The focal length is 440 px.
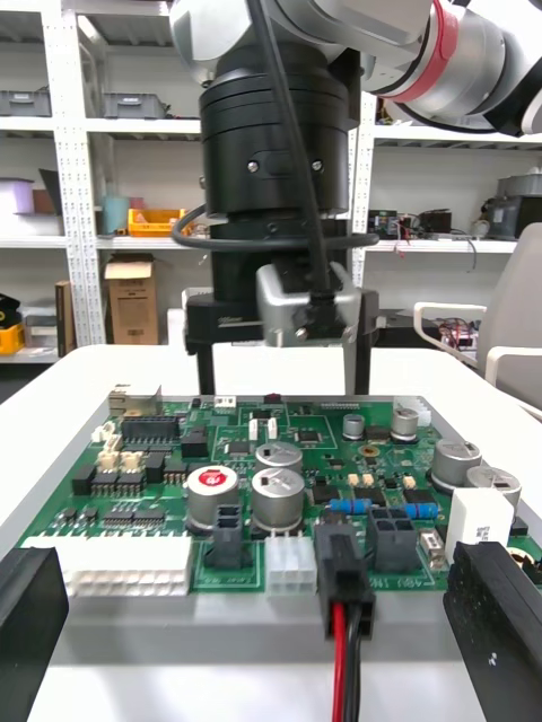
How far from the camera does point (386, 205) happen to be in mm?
2664

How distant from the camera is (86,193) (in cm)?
214.7

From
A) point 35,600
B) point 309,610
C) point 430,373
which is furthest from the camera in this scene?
point 430,373

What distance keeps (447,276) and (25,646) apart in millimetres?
2857

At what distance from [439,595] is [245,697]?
62mm

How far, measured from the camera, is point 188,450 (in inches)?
7.71

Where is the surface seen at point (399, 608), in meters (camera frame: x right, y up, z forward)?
(0.036, -0.068, 0.119)

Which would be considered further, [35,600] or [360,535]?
[360,535]

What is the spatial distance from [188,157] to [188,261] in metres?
0.591

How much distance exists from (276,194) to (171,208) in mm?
2544

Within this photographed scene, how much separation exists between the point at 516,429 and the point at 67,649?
20.75 inches

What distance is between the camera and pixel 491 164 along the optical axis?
102.35 inches

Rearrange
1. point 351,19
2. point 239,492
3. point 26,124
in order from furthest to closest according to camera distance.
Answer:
1. point 26,124
2. point 351,19
3. point 239,492

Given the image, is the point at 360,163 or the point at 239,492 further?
the point at 360,163

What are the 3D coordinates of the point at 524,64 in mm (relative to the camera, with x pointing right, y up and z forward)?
(190, 218, 323)

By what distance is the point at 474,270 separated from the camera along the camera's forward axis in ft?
8.658

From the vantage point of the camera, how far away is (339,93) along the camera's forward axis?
23.4 centimetres

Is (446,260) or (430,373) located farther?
(446,260)

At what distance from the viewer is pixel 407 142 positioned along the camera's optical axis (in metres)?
2.386

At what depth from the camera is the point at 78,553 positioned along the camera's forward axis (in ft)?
0.412

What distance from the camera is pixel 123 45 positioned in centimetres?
236.3

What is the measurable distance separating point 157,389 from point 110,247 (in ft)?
7.166

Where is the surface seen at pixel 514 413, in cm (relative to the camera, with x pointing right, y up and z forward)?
(31.6, -7.0, 56.3)
